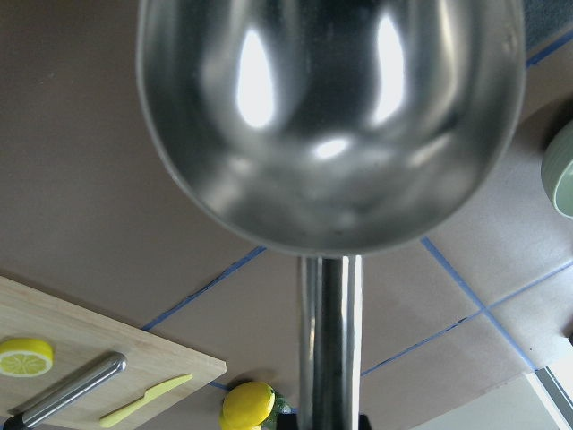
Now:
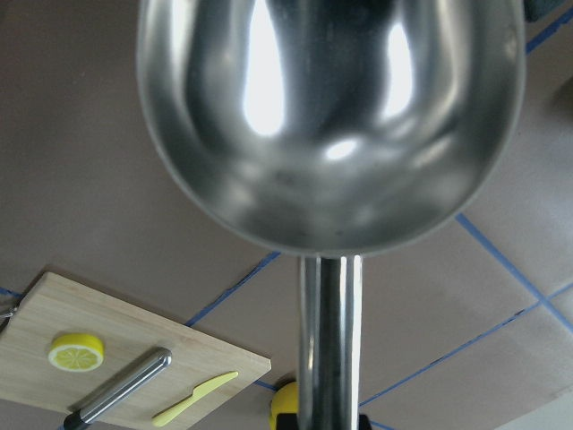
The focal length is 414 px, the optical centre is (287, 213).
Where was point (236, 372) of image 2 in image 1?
[191, 374]
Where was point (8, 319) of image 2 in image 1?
out of view
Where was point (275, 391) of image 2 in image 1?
[228, 390]
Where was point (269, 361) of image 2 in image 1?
[224, 364]
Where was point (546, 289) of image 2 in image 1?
[488, 300]
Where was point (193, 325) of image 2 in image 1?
[150, 330]
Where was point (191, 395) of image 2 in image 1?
[142, 397]
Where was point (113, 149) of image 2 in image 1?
[79, 154]
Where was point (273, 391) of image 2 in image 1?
[226, 391]
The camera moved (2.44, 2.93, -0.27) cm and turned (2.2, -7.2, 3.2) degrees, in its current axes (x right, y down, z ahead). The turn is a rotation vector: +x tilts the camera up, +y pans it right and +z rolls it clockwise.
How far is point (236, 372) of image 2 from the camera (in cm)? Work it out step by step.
Same point in image 1: (191, 374)
Lens distortion: small
With the camera's turn undone = (191, 374) rotated by (-2.2, 7.2, -3.2) degrees = (253, 393)
Shift in y = 393 - 372 = 21 px
Pixels from centre = 393 - 213 = 180 px
Depth = (focal length * move down - pixels from centre * move ahead) / shift = (414 * 2.93 - 180 * (-0.27)) / 21 = (1213.02 - (-48.6)) / 21 = 1261.62 / 21 = 60.1 cm
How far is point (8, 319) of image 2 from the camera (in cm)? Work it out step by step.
Same point in image 1: out of view, so can't triangulate
Depth by eye ≈ 47.2 cm
